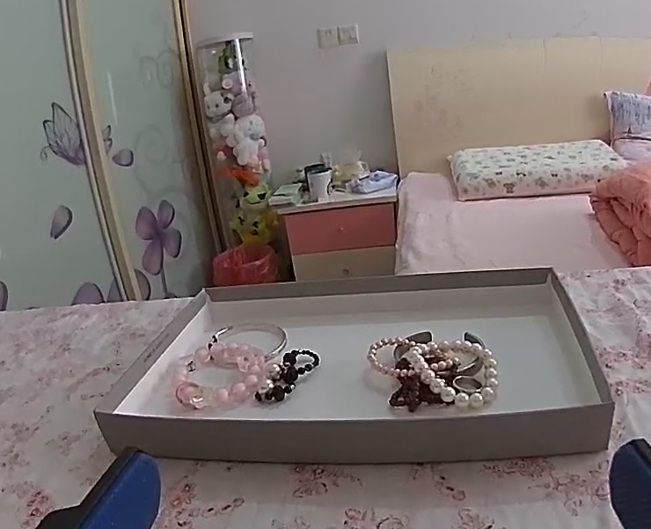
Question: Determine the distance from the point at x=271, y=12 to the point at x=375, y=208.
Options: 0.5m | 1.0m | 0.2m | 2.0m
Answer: 1.0m

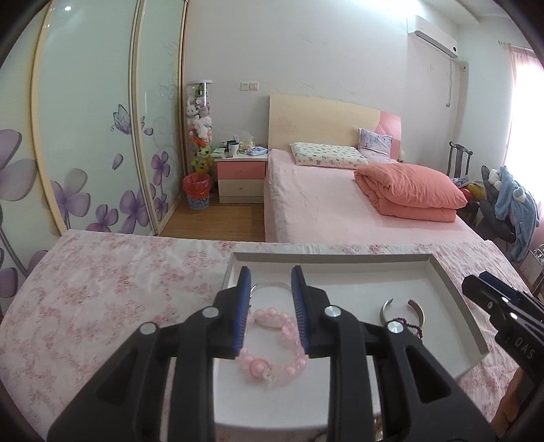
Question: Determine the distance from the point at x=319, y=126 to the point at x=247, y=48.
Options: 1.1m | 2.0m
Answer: 1.1m

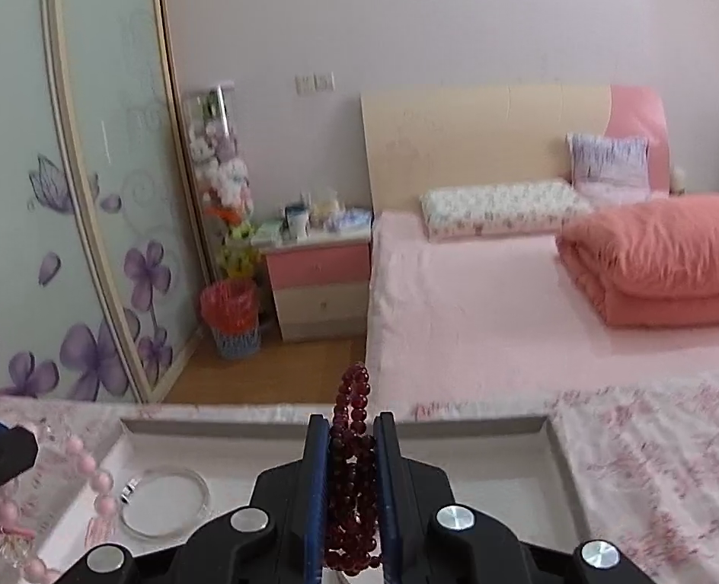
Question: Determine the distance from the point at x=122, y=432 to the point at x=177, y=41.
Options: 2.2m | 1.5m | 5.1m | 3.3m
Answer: 2.2m

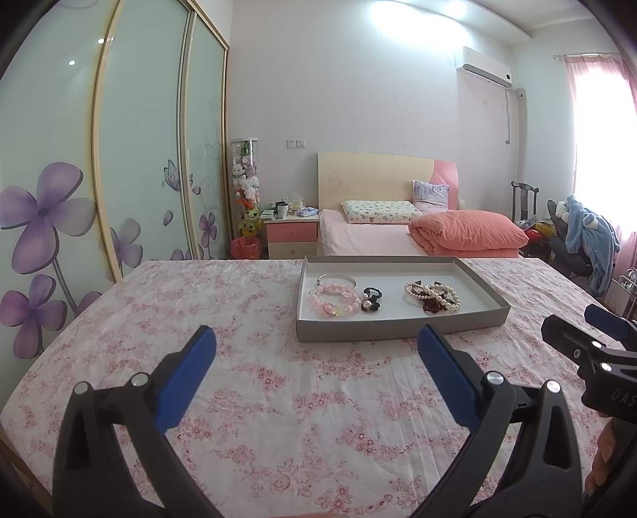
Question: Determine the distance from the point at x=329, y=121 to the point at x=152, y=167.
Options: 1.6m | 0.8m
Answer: 1.6m

